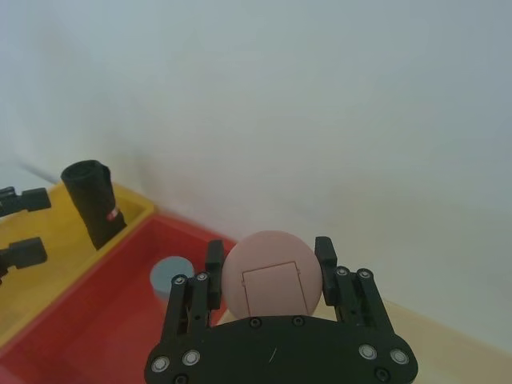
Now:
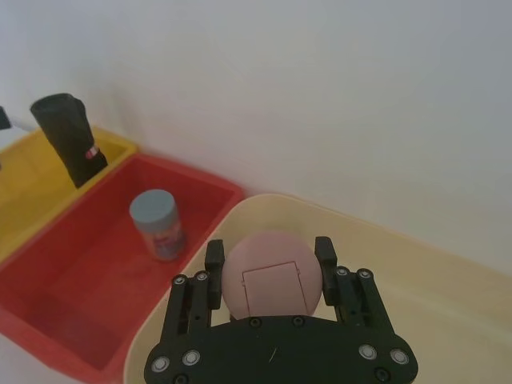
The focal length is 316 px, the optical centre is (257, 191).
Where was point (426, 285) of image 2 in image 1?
[437, 362]
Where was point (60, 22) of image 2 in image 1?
[94, 94]
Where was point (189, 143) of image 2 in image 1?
[206, 208]
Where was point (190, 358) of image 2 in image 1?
on the gripper
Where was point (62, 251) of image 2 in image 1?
[78, 314]
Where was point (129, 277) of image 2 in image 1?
[142, 341]
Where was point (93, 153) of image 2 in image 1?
[114, 214]
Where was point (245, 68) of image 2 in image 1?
[268, 153]
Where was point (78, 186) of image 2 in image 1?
[97, 248]
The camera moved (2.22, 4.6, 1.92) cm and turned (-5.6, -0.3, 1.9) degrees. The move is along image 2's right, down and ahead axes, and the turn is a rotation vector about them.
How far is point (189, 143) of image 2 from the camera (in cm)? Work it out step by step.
Same point in image 1: (206, 208)
Lens distortion: small
Corrected for the turn = (206, 208) rotated by (5.6, 0.3, -1.9) degrees = (208, 179)
Disparity in y = 179 − 143 = 36 px
Pixels from centre = 179 − 191 = -12 px
Depth = (focal length × move down − pixels from centre × move ahead) ÷ disparity = (316 × 4.6 − (-12) × 1.92) ÷ 36 = (1453.6 − (-23.04)) ÷ 36 = 1476.64 ÷ 36 = 41.0 cm
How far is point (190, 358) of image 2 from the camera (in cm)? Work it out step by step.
Same point in image 1: it moves with the camera, so can't triangulate
Depth ≈ 10.0 cm
